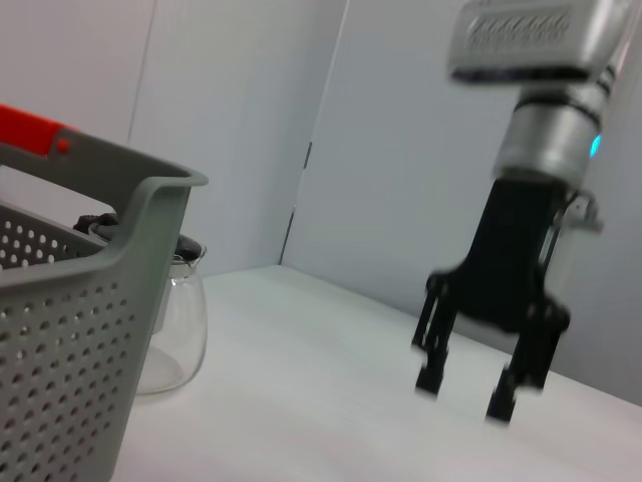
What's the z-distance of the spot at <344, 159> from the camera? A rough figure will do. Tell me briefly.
38 inches or so.

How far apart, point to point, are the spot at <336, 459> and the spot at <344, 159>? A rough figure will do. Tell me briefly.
About 23 inches apart.

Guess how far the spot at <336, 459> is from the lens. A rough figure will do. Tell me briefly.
Its depth is about 19 inches.

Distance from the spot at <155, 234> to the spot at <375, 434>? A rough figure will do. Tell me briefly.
The distance is about 12 inches.

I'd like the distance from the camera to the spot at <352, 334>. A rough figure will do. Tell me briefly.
It's about 30 inches away.

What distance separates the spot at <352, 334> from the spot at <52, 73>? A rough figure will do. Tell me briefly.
It's about 18 inches.

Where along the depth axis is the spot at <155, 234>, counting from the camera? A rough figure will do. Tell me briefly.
Depth: 12 inches.

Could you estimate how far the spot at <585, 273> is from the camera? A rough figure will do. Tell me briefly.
Estimated at 34 inches.

